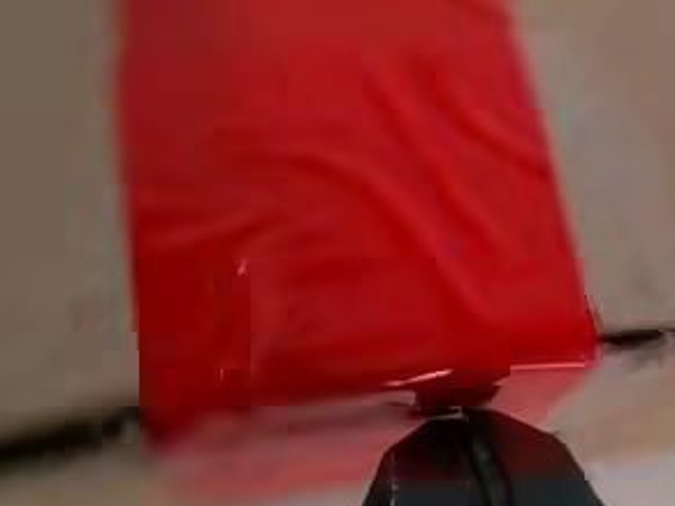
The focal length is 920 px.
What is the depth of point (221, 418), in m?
0.08
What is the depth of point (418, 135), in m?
0.09
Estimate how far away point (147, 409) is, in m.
0.08
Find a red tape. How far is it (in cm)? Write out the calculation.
Position in the image: (332, 161)
Opposite edges: (127, 199), (543, 129)
Size in pixels = sqrt((543 - 127)^2 + (199 - 129)^2) = 422 px
Actual size: about 4.2 cm
Depth = focal length * actual size / size in pixels = 920 * 4.2 / 422 = 9.2 cm
